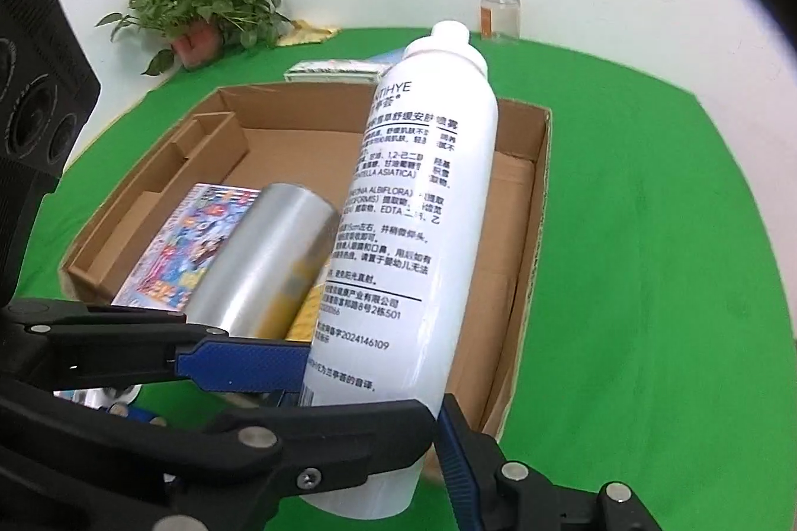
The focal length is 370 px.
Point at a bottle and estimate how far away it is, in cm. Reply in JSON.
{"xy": [395, 292], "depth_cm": 10.4}
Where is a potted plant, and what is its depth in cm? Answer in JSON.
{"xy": [211, 3], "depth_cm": 60.4}
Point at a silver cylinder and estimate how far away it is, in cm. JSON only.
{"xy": [254, 286], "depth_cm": 22.4}
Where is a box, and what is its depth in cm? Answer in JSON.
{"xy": [254, 137], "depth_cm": 46.5}
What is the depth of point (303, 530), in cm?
21.3
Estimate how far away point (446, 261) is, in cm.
10.7
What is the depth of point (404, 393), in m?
0.103
